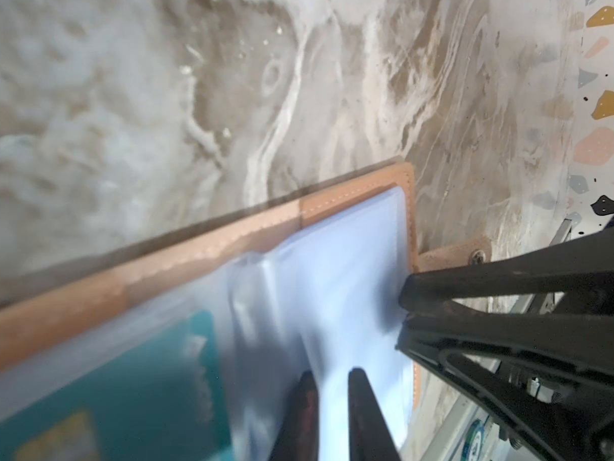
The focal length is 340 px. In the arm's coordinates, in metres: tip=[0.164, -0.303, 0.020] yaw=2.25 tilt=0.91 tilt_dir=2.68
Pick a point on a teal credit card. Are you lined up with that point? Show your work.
Teal credit card: at (133, 424)
Spot straight below the gripper: (302, 379)
Error right in the image ≈ -0.047 m
Error up in the image ≈ 0.021 m, after correcting for the viewing angle (in raw pixels, the point is below the landing spot)
Image right, in the arm's axes = (cos(yaw), sin(yaw)) = (cos(2.25), sin(2.25)) = (-0.628, 0.778)
Image up, in the arm's axes = (-sin(yaw), cos(yaw)) = (-0.778, -0.628)
Move = error right × image right + error up × image up = -0.047 × (-0.628, 0.778) + 0.021 × (-0.778, -0.628) = (0.013, -0.050) m
New position = tip + move = (0.164, -0.303) + (0.013, -0.050) = (0.177, -0.353) m
Distance to move = √(0.013² + (-0.050)²) = 0.052 m
Lined up (within 0.02 m)? 0.052 ≥ 0.02, so no
